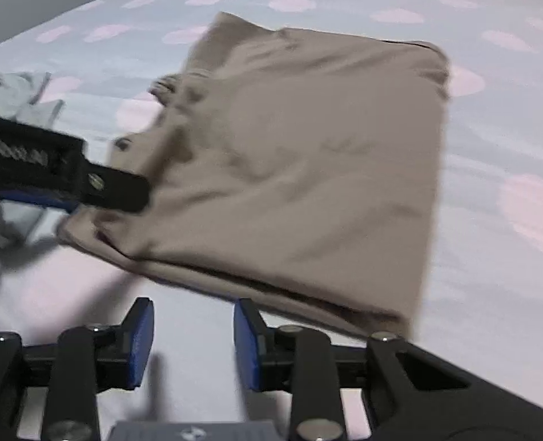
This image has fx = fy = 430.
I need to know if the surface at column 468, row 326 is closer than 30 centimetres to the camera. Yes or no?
yes
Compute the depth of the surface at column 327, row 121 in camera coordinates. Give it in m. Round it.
Looks like 0.27 metres.
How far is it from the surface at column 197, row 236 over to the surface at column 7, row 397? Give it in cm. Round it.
It's about 14 centimetres.
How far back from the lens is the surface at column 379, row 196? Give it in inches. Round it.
Looks like 9 inches.
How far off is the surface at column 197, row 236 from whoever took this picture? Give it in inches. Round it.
The depth is 8 inches.
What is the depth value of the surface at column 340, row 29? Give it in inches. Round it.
Roughly 17 inches.
